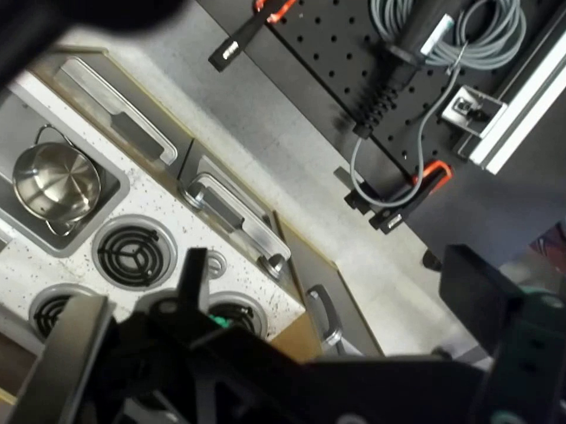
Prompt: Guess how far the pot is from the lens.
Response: 0.649m.

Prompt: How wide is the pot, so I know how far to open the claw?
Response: 0.129m.

